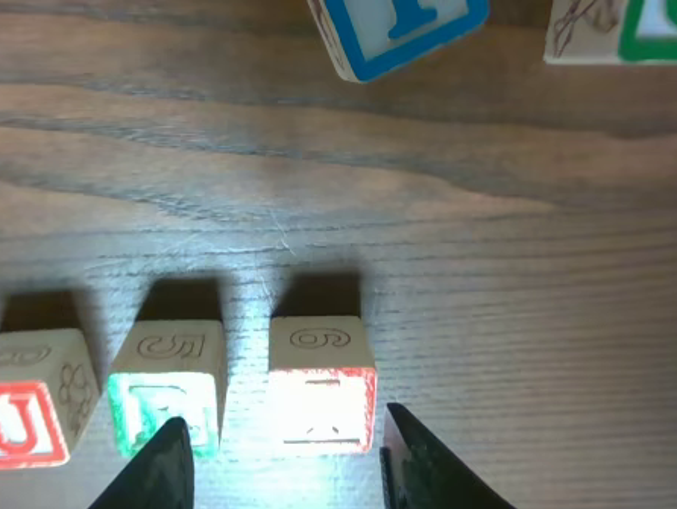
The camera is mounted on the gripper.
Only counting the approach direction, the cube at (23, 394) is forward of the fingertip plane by 3.8cm.
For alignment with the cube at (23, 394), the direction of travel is left.
